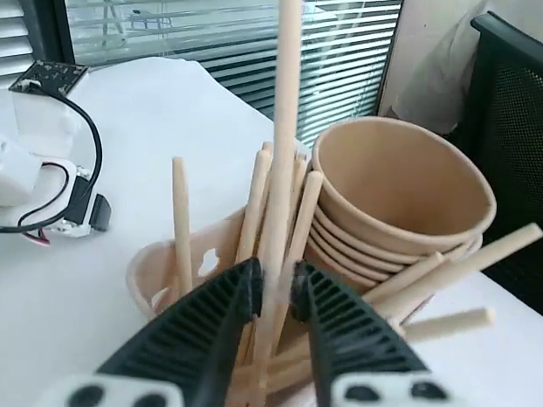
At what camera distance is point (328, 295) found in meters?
0.112

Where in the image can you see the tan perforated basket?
(155, 267)

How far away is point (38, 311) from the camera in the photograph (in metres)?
0.284

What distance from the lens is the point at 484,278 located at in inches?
14.47

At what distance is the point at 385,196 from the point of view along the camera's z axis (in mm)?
209

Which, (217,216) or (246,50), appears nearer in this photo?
(217,216)

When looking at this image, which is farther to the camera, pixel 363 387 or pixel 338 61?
pixel 338 61

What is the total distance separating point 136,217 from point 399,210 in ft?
0.807

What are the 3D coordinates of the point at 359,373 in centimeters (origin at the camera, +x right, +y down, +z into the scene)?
(1.8, 3.5, 8.1)

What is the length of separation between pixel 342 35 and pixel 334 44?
29 mm

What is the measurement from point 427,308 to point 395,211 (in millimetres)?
168

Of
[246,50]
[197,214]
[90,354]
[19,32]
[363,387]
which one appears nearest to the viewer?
[363,387]

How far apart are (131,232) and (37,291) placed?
0.272 feet

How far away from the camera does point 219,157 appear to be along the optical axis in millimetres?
446

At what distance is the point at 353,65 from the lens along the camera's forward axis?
106.3cm

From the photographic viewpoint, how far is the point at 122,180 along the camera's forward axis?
399 mm

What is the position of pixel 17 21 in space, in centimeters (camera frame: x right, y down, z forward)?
(-32.9, -23.7, 51.8)

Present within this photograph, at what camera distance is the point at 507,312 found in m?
0.343
